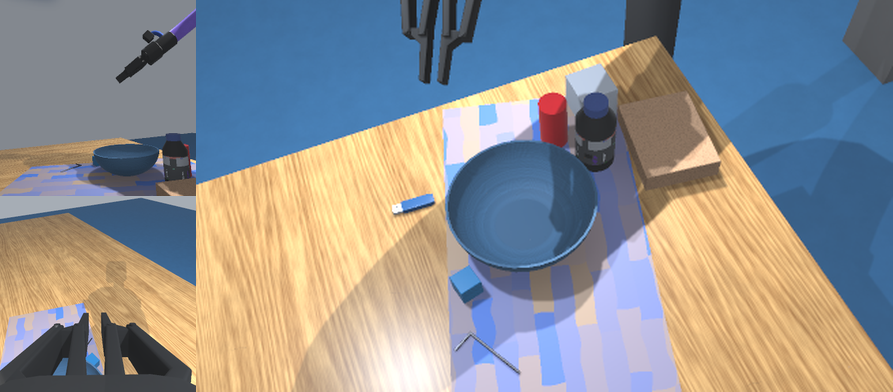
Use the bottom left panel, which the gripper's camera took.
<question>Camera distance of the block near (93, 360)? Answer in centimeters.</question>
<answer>36.8 centimetres</answer>
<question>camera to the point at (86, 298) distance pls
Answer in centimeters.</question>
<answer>57.2 centimetres</answer>
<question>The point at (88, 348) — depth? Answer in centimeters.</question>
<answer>42.0 centimetres</answer>
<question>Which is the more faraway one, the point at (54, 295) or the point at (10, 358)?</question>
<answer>the point at (54, 295)</answer>
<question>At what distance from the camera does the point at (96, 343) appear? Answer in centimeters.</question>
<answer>43.2 centimetres</answer>
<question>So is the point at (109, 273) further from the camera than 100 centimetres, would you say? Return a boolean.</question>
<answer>false</answer>
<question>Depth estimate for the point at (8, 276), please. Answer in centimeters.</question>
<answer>67.6 centimetres</answer>
